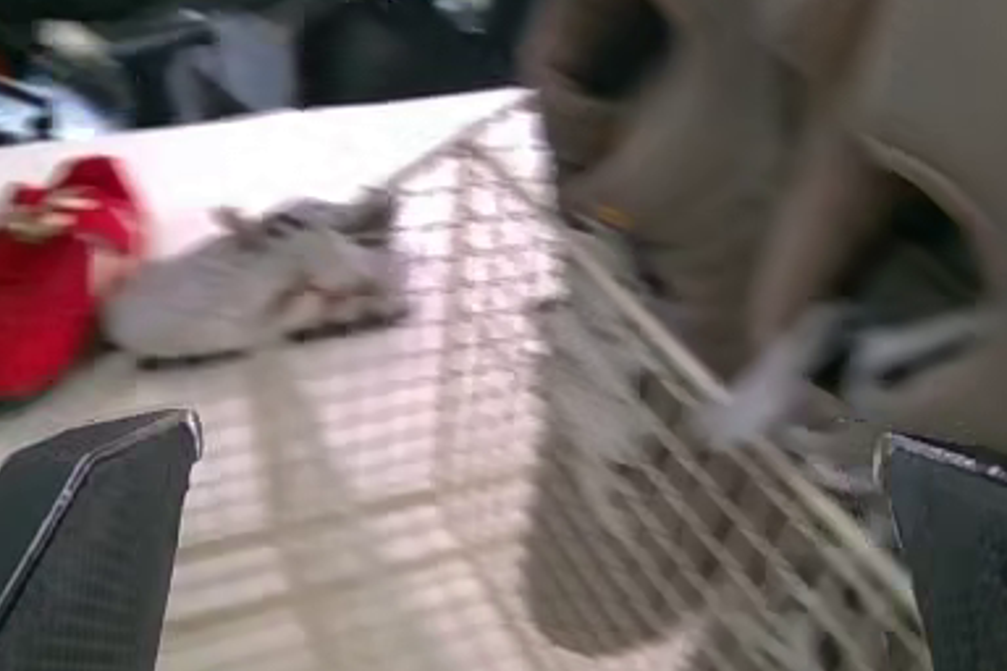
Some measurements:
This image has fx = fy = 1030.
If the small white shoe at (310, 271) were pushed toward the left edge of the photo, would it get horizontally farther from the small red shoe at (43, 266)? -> No
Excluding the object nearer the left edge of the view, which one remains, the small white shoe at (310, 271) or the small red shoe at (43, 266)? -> The small white shoe
